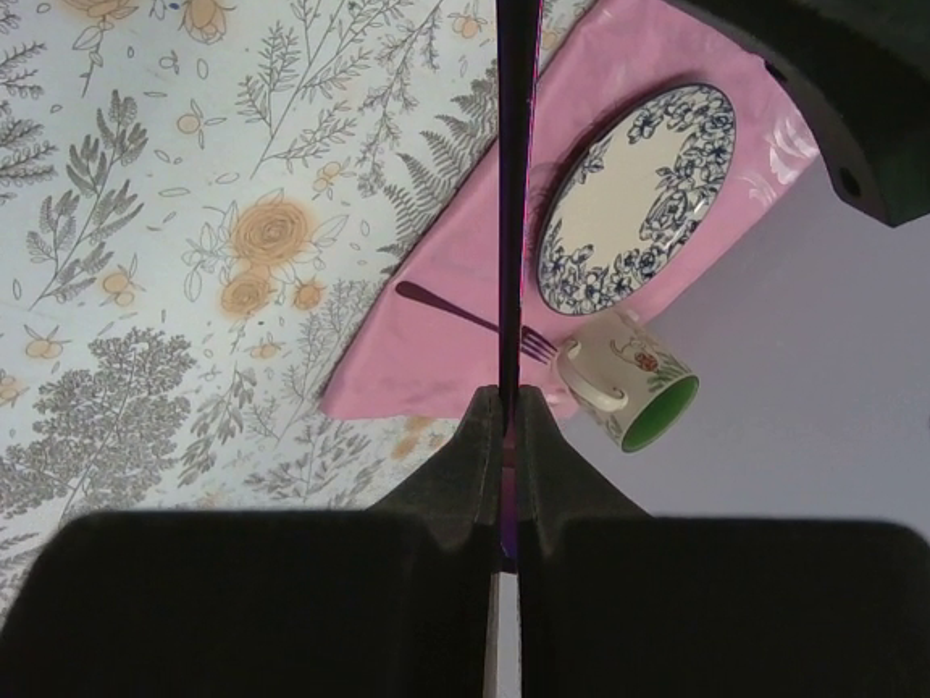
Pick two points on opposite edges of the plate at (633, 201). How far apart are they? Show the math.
True size ≈ 21.3 cm
Edges: (547, 305), (721, 92)
Apparent size = √((721 − 547)² + (305 − 92)²) = 275 px
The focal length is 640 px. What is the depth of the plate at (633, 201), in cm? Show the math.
Distance = focal length × true size / apparent size = 640 × 21.3 / 275 = 49.6 cm
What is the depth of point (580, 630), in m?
0.032
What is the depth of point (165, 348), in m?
0.348
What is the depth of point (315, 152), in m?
0.327
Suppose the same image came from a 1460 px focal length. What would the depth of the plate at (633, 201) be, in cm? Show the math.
Distance = focal length × true size / apparent size = 1460 × 21.3 / 275 = 113.1 cm
